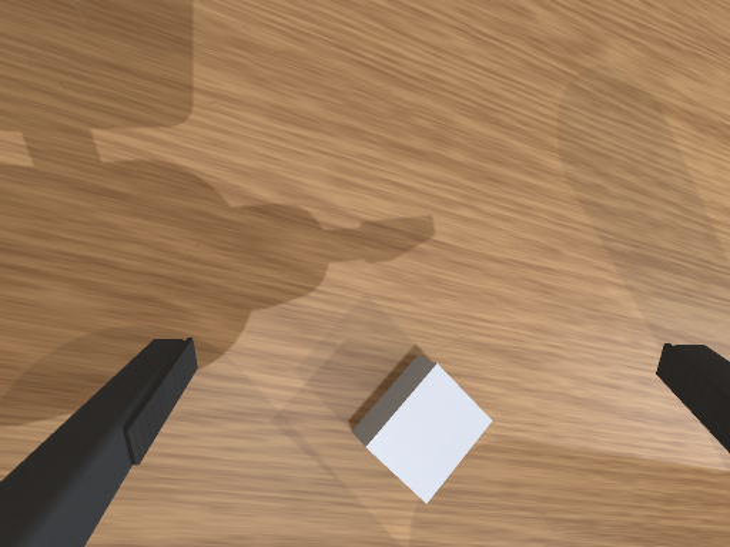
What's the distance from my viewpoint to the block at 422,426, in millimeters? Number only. 174
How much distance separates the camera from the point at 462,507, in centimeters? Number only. 19.9
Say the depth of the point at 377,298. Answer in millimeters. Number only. 188
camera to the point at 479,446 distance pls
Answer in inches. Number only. 7.9
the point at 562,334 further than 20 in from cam No.
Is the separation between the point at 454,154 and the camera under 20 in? Yes.
